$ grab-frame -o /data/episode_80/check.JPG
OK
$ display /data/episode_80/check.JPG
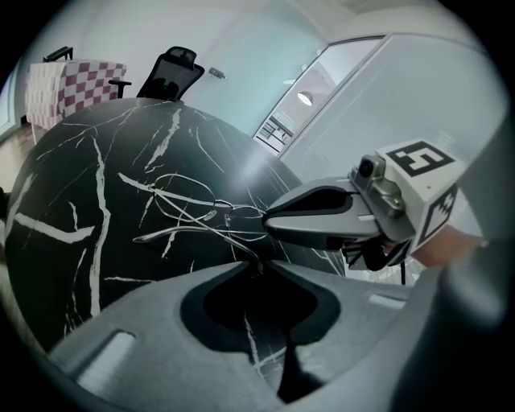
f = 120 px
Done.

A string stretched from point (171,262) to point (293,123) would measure 252.6 centimetres.
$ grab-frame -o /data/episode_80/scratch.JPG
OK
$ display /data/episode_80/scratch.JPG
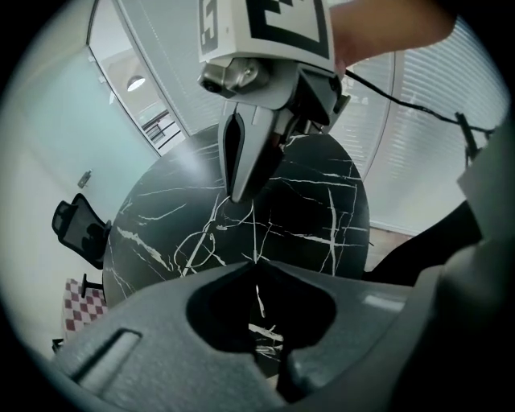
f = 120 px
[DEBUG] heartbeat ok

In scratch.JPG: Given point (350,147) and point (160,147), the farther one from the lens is point (160,147).
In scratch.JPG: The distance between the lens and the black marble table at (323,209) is 15.1 centimetres.
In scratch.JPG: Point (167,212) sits 23.6 centimetres from the camera.
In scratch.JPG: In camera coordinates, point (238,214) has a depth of 18.3 centimetres.
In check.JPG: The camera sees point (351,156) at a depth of 50.3 centimetres.
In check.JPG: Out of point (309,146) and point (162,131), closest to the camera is point (162,131).
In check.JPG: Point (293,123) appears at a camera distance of 196.7 centimetres.
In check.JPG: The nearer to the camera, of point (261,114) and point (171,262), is point (171,262).
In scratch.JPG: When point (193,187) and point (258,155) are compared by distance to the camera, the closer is point (258,155).
